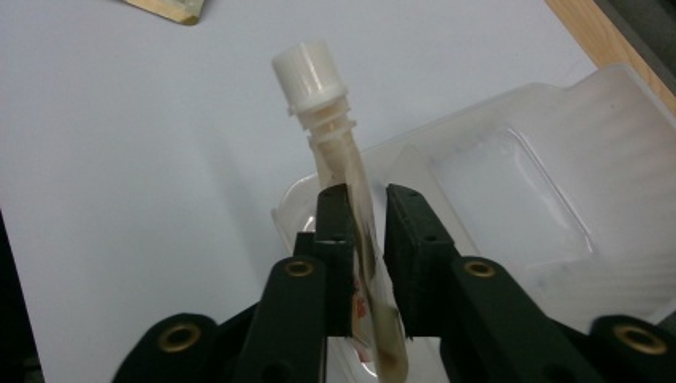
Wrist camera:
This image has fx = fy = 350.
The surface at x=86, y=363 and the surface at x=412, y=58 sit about 32.0 cm from each other.
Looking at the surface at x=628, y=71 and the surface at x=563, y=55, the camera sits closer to the surface at x=628, y=71.
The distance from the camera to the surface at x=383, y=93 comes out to 28.8 cm.
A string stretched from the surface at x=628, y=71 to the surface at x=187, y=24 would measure 31.9 cm.
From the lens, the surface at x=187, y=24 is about 28.4 cm away.
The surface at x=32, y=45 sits 26.1 cm from the camera.
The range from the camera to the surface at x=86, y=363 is 20.0 cm.
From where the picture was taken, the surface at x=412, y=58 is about 30.4 cm away.
